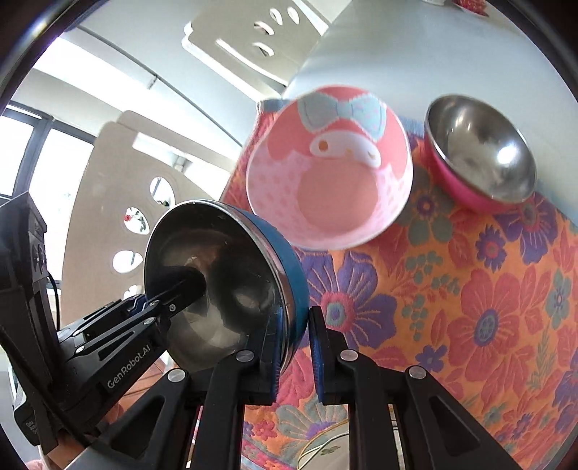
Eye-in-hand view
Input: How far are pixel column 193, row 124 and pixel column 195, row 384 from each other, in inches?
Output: Roughly 36 inches in a straight line.
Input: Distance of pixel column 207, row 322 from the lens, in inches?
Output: Estimated at 7 inches.
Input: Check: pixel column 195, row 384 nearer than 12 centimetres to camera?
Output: Yep
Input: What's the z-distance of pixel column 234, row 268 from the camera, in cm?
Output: It's about 17 centimetres away.
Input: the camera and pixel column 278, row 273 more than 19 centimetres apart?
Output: Nope
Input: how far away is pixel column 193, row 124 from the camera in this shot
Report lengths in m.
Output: Roughly 0.70 metres.
